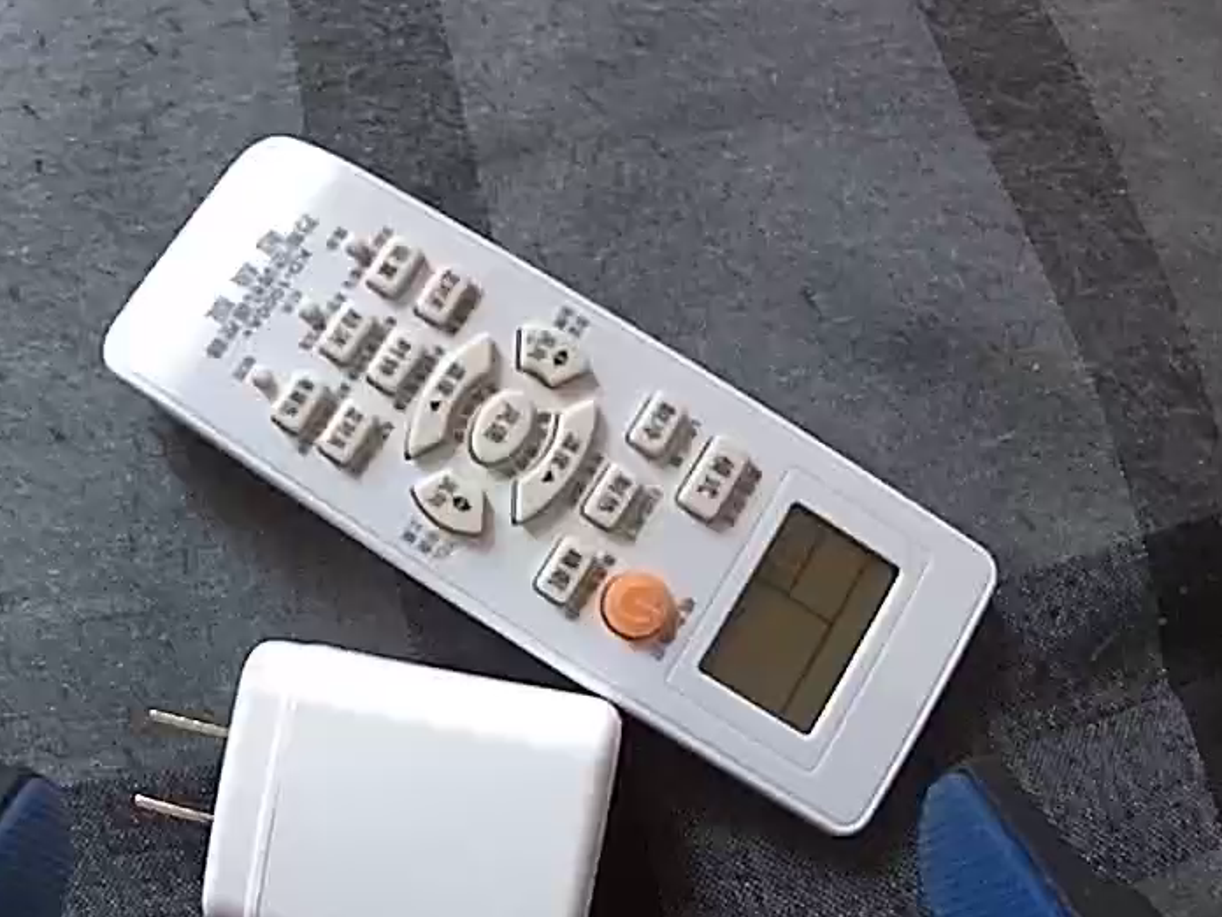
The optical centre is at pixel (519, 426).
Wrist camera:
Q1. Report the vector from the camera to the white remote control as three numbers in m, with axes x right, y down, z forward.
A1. (-0.001, -0.005, 0.149)

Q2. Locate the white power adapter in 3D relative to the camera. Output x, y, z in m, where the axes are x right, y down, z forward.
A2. (-0.012, 0.044, 0.130)

